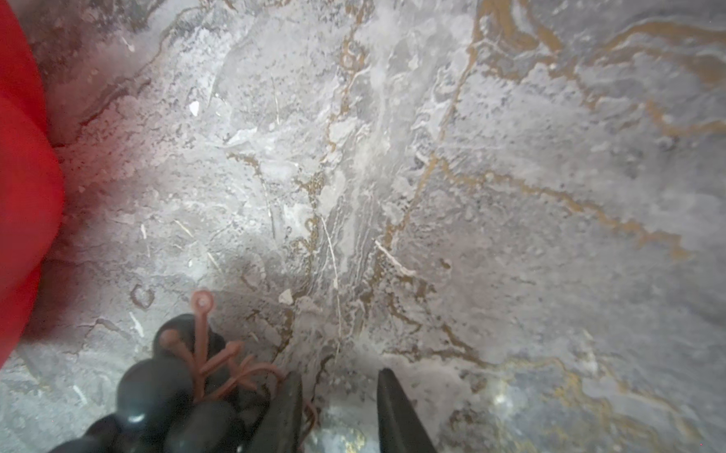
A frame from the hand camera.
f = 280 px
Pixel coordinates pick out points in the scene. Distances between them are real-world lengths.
1. Could you work out the distance between pixel (397, 421) and pixel (411, 307)? Tell me briefly.
Just about 36 mm.
2. Could you work out the distance between pixel (255, 310) and pixel (165, 256)? Tell me briefly.
Just about 50 mm.
3. Could you work out the distance between pixel (91, 110) and pixel (303, 283)? Tell me briefly.
Just about 135 mm.
4. Which has more distance from the camera: pixel (397, 421) or pixel (91, 110)? Answer in a sentence.
Pixel (91, 110) is the more distant one.
5. Estimate depth: pixel (165, 256). Tell me briefly.
Somewhere near 118 mm.
6. What distance is pixel (411, 307) from the camera at? Tell me briefly.
About 100 mm from the camera.
7. Estimate how far from the lens pixel (255, 310) is. Tell me briefly.
Looks like 111 mm.
8. Quick one: depth of pixel (481, 273)? Answer in a sentence.
That's 96 mm.
